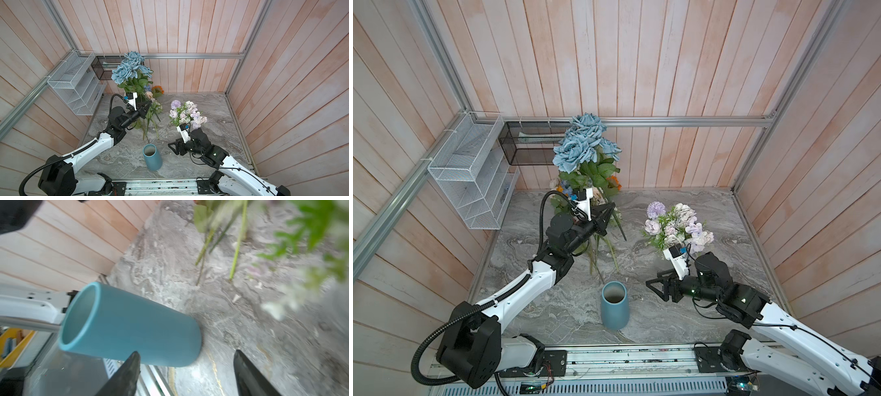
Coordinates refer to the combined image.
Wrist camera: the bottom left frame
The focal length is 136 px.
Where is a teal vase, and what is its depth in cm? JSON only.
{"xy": [130, 324], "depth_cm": 15.7}
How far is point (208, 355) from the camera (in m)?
0.26
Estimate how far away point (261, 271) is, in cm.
27.4
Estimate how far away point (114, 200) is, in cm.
59.1
